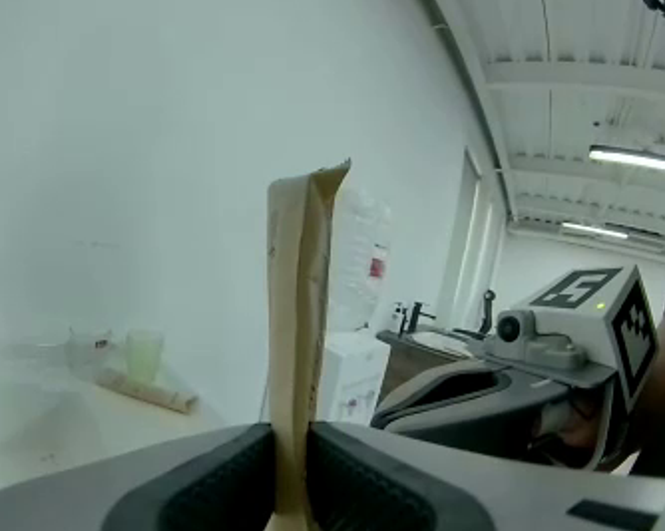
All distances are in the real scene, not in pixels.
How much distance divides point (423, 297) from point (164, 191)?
1.883 m

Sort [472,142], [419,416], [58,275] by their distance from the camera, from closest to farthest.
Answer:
[419,416] < [58,275] < [472,142]

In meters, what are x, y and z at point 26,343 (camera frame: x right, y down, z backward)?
(-0.593, 0.150, -0.397)

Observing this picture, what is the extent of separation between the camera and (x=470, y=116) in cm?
271.3

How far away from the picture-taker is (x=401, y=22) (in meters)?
1.421

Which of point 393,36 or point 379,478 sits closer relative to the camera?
point 379,478

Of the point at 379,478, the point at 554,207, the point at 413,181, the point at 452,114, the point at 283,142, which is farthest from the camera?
the point at 554,207

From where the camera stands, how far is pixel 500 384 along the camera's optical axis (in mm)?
169

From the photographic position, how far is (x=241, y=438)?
0.086 m

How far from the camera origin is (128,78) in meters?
0.490

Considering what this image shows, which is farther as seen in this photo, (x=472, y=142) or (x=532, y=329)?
(x=472, y=142)

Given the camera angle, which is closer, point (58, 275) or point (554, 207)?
point (58, 275)

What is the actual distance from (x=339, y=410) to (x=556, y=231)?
544.1 cm

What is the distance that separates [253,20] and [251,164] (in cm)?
43.7

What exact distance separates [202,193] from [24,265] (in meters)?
0.431

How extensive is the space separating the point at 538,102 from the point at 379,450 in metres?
3.685

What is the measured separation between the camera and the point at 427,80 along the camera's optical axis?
68.84 inches

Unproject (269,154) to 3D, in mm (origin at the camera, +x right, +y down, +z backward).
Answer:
(-180, -335, -851)

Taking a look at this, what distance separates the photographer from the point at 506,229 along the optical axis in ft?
16.739

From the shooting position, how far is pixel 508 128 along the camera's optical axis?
3.199 meters

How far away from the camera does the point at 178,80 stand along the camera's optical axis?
0.586 meters

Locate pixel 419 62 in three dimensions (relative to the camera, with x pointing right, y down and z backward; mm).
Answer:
(552, -1224, -1636)

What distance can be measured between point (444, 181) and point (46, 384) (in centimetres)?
244.3
